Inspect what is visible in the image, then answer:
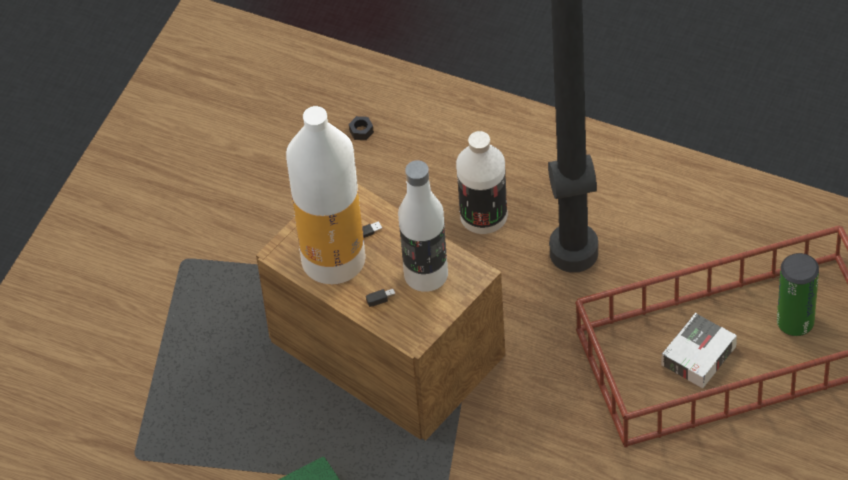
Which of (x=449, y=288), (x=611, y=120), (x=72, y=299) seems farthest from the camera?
(x=611, y=120)

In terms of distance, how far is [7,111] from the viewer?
19.050 feet

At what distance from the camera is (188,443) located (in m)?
4.229

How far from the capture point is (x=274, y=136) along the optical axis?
4.546 meters

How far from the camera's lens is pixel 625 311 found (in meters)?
4.324

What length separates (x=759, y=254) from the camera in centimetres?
428.4

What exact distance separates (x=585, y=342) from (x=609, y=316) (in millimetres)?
53

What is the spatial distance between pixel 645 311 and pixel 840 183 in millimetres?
1382

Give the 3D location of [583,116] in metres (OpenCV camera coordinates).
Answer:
(0.216, -0.167, 4.123)

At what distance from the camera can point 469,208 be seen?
14.364 feet

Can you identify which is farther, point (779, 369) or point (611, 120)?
point (611, 120)

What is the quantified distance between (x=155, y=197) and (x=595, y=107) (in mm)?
1453

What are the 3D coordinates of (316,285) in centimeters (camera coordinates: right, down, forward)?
(-14.6, 6.2, 413.1)

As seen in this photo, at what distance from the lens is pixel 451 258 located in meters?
4.146

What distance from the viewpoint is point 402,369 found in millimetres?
4096

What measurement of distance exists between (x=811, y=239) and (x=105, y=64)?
78.03 inches
